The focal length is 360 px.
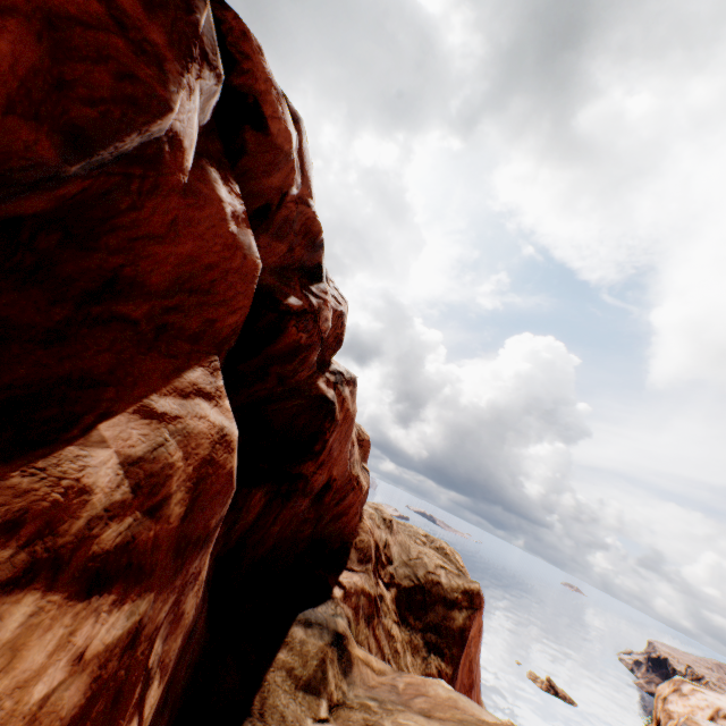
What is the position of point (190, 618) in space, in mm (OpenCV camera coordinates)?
(-2427, 3590, 5094)

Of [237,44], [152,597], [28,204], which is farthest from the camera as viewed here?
[237,44]

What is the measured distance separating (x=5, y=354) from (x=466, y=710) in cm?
1039

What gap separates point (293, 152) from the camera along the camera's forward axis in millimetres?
6973

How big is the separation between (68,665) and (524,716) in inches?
3711

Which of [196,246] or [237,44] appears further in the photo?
[237,44]

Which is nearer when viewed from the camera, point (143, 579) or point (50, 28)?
point (50, 28)

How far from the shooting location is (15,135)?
85.0 inches

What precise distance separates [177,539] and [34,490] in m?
1.83

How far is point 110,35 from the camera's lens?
2.25m

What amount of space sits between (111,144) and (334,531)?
13.0 m

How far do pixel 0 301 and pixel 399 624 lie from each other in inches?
617

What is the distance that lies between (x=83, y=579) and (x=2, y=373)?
6.05ft

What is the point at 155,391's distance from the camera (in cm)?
435

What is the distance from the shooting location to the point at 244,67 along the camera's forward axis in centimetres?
553

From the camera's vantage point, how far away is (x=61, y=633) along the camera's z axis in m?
2.69

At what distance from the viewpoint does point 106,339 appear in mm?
4094

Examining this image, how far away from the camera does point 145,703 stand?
12.8ft

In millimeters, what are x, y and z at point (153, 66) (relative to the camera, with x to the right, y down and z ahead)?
(-1479, -2096, 2564)

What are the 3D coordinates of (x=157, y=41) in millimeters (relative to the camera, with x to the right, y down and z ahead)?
(-1426, -2227, 2514)

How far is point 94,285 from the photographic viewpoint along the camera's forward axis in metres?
3.94

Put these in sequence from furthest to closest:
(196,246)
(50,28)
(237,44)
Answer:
(237,44)
(196,246)
(50,28)

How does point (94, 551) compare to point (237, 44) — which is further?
point (237, 44)
